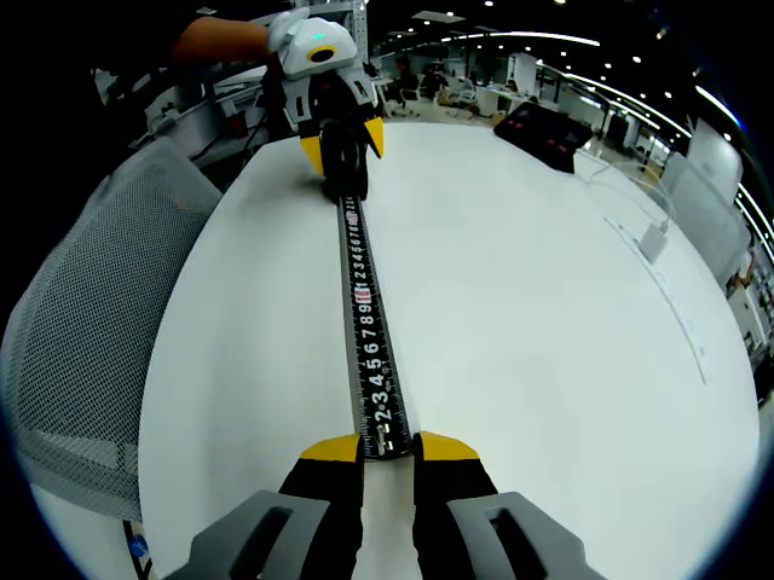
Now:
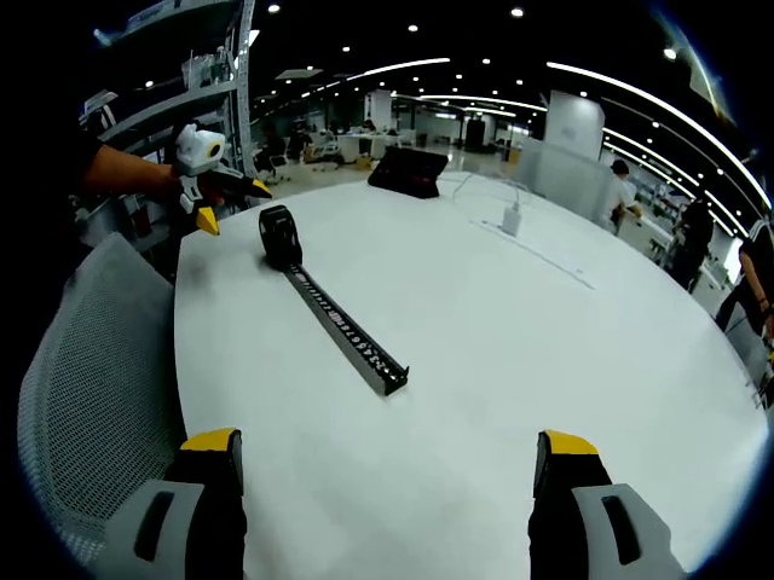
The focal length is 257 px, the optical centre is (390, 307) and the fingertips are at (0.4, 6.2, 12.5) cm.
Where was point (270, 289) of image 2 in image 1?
[315, 224]
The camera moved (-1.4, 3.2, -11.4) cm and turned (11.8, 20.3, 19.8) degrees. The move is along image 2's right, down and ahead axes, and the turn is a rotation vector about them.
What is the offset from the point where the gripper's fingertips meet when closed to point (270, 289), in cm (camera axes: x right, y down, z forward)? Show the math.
Same point in image 1: (315, 224)
Lens distortion: small
Without the rotation = (315, 224) rotated by (-11.8, -20.3, -19.8) degrees = (186, 320)
Parallax in x = 186 - 270 = -84 px
Pixels from centre = 186 - 390 = -204 px
Depth = (focal length · move right - pixels from centre · move ahead) / parallax = (257 · (-1.4) - (-204) · (-11.4)) / (-84) = (-359.8 - 2325.6) / (-84) = -2685.4 / (-84) = 32.0 cm
Right of the camera ≈ -16.2 cm
Down from the camera ≈ -2.4 cm
From the fingertips = (right, down, depth) - fingertips = (-16.2, -2.4, 32.0) - (0.4, 6.2, 12.5) = (-16.6, -8.6, 19.5) cm
If I closed now, would that point be between the fingertips? no
